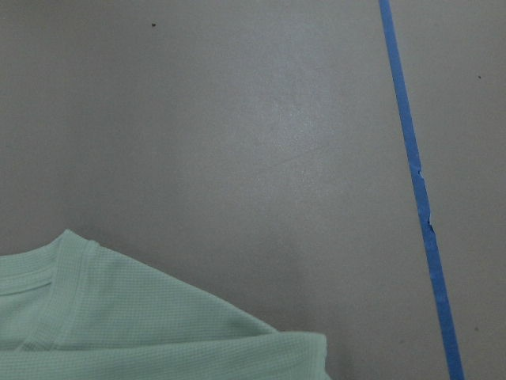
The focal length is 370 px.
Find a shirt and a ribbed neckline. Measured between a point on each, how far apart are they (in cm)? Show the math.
Shirt: pixel (88, 313), depth ≈ 24.4 cm
Ribbed neckline: pixel (58, 263), depth ≈ 25.4 cm
Difference across the image ≈ 4.0 cm
Depth difference = 25.4 − 24.4 = 1.0 cm
Straight-line distance = √(difference across the image² + depth difference²) = √(4.0² + 1.0²) = 4.1 cm
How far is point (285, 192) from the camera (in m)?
0.28
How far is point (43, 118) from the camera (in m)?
0.29
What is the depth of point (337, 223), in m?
0.28
